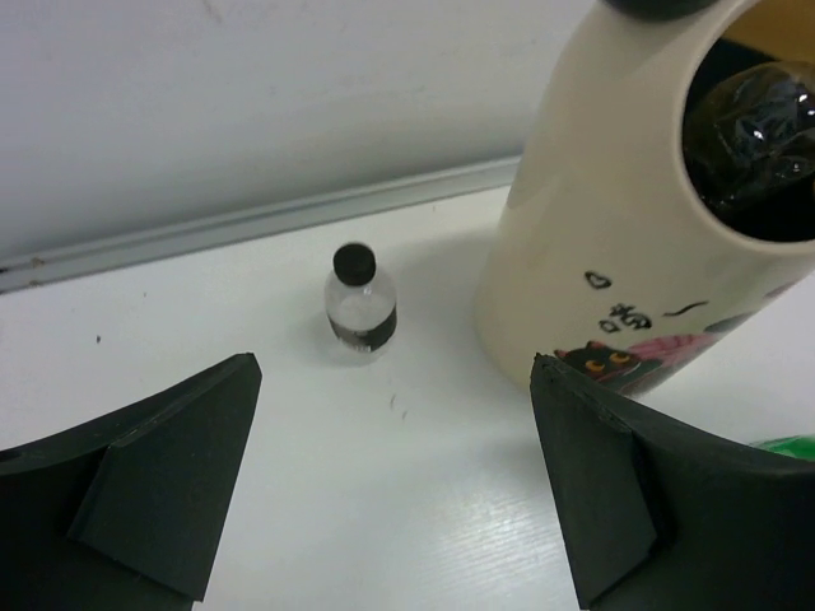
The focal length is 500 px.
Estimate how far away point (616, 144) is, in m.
0.239
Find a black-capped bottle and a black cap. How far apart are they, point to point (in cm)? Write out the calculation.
Black-capped bottle: pixel (361, 293), depth: about 38.8 cm
Black cap: pixel (354, 261), depth: about 36.9 cm
Gap in the image plane: about 2.3 cm
Depth gap = 38.8 - 36.9 = 1.9 cm
Straight-line distance = sqrt(gap in the image plane^2 + depth gap^2) = sqrt(2.3^2 + 1.9^2) = 3.0 cm
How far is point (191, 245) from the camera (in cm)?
54.2
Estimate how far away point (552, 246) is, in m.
0.310
